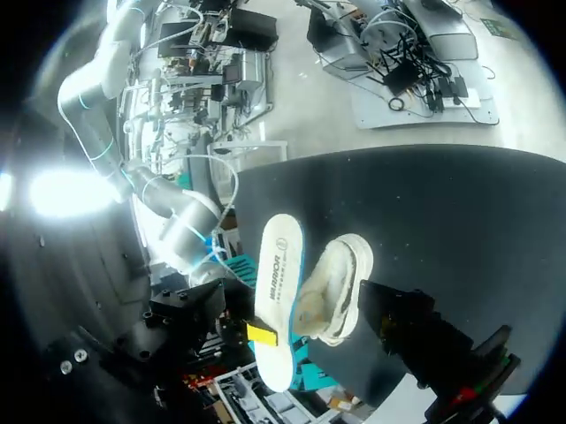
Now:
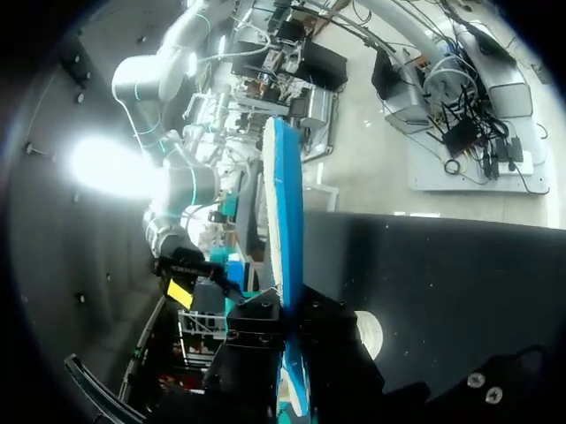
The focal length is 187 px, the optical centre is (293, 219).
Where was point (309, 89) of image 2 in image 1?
[240, 54]
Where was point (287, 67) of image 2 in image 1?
[214, 37]
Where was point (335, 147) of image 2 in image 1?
[275, 104]
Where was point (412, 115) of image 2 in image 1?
[350, 62]
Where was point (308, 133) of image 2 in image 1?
[245, 96]
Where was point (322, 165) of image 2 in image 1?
[264, 123]
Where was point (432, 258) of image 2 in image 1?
[392, 177]
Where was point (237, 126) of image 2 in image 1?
[171, 107]
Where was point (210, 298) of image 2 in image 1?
hidden
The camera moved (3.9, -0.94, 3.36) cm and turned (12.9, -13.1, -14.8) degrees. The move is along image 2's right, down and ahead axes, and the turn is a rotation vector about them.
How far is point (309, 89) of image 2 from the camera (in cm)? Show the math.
In image 1: (240, 54)
Lens distortion: too large to triangulate
Depth ≈ 162.4 cm
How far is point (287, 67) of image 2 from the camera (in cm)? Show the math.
In image 1: (214, 37)
Lens distortion: too large to triangulate
Depth ≈ 155.7 cm
